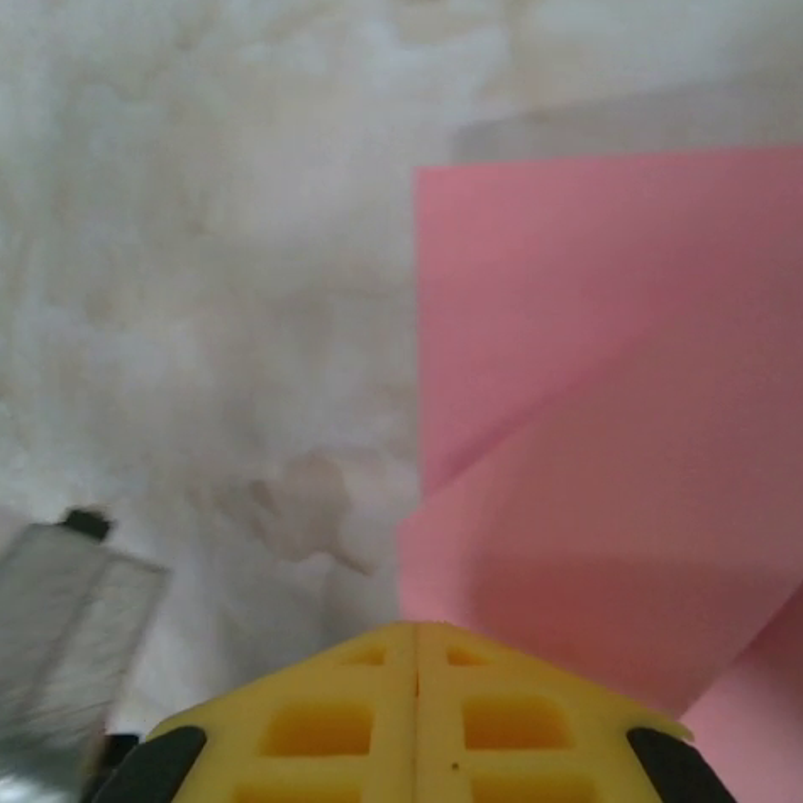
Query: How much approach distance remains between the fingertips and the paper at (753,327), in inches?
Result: The paper at (753,327): 0.4 inches.
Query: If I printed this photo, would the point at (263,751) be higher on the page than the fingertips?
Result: No.
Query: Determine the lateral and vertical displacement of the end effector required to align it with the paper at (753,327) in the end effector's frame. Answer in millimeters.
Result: Move 42 millimeters right and 44 millimeters up.
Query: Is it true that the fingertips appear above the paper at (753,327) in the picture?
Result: No.
